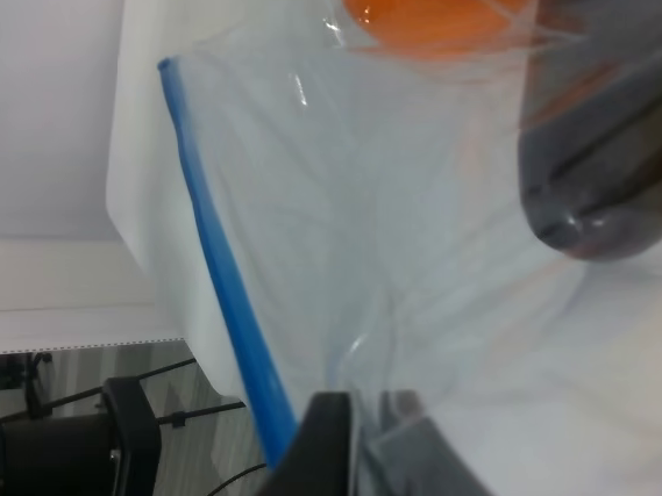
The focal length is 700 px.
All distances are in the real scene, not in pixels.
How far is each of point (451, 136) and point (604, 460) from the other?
6.22 inches

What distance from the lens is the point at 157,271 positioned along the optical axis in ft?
2.374

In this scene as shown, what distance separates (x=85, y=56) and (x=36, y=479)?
525mm

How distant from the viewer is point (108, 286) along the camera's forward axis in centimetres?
161.8

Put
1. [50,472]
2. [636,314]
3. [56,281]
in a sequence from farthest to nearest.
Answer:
[56,281]
[50,472]
[636,314]

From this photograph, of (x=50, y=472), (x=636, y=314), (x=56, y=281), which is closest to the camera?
(x=636, y=314)

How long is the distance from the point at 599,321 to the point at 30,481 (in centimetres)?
49.6

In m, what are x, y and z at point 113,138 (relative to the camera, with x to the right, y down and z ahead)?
(-0.270, -0.136, 0.883)

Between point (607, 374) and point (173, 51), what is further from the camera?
point (173, 51)

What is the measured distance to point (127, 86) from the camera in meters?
0.830

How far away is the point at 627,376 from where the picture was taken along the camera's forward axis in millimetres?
254

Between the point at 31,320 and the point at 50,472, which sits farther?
the point at 31,320

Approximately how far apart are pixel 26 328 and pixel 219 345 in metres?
1.176

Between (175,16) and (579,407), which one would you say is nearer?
(579,407)

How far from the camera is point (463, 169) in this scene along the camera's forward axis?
32.7 cm

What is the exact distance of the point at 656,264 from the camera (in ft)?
0.808

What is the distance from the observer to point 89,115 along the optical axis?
3.033ft

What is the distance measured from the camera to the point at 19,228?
998mm

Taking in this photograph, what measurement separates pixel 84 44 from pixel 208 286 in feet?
1.438

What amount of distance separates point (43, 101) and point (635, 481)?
843 millimetres

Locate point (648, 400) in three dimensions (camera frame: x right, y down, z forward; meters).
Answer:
(0.112, 0.054, 0.247)

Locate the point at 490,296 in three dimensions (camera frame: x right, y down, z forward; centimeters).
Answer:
(6.9, 2.1, 30.4)

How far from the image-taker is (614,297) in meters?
0.259
